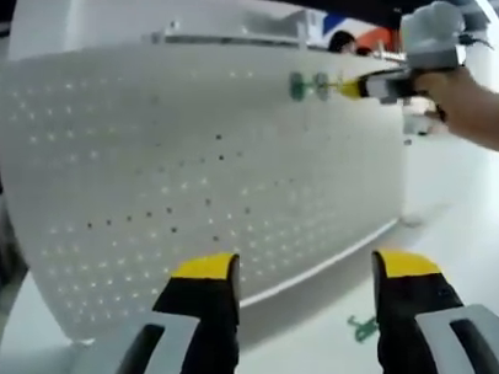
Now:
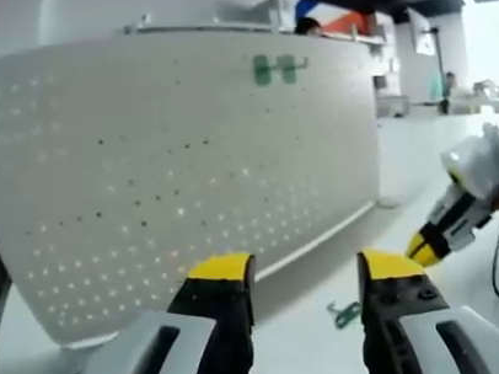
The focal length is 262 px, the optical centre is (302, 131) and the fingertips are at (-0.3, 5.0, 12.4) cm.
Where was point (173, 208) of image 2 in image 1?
[204, 217]
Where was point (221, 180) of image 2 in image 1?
[252, 191]
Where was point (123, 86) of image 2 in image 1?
[157, 95]
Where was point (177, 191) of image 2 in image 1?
[209, 200]
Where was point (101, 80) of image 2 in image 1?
[135, 87]
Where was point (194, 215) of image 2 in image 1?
[224, 225]
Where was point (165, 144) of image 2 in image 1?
[195, 153]
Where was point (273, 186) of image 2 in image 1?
[301, 199]
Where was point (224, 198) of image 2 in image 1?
[254, 210]
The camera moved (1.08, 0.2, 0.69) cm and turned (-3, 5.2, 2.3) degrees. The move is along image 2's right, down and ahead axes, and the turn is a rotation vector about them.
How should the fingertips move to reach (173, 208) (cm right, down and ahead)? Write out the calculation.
Match in image 1: (204, 217)
Lens distortion: too large to triangulate
Depth ≈ 28.0 cm
Right of the camera ≈ -15.6 cm
Down from the camera ≈ 9.4 cm
From the fingertips = (right, down, depth) - fingertips = (-15.6, 9.4, 28.0) - (-0.3, 5.0, 12.4) = (-15.3, 4.4, 15.6) cm
Between the fingers? no
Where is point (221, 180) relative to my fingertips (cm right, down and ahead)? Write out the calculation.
Match in image 1: (252, 191)
Lens distortion: small
Without the rotation = (252, 191) rotated by (3, -5.2, -2.3) degrees = (230, 180)
Parallax in x = 230 - 221 = 9 px, too small to triangulate
Depth ≈ 32.6 cm
Right of the camera ≈ -10.5 cm
Down from the camera ≈ 6.4 cm
From the fingertips = (right, down, depth) - fingertips = (-10.5, 6.4, 32.6) - (-0.3, 5.0, 12.4) = (-10.2, 1.4, 20.2) cm
Between the fingers? no
